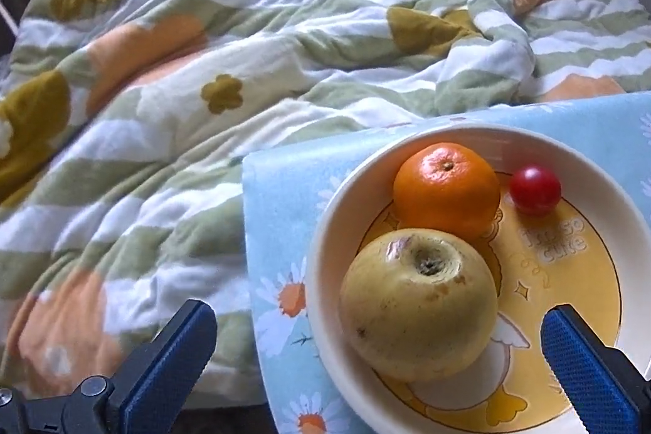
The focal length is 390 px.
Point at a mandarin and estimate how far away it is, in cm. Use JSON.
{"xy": [445, 190], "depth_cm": 19.3}
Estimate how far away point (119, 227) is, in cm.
44.9
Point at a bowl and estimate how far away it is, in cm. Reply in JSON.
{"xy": [644, 243], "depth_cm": 19.1}
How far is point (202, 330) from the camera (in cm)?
9.9
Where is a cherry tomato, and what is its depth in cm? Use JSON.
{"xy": [534, 190], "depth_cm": 21.9}
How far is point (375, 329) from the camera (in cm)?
14.6
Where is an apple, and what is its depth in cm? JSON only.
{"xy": [416, 303], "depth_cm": 14.1}
